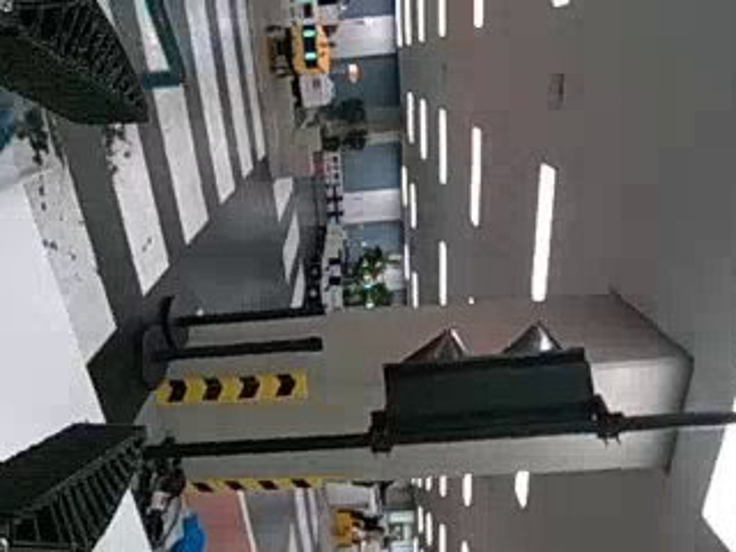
- distance from camera to the spot at pixel (477, 56): 6.0 m
- lens-to-spot at pixel (654, 458) distance: 2.8 m
- closest to lens, the spot at pixel (569, 493) or the spot at pixel (258, 178): the spot at pixel (569, 493)
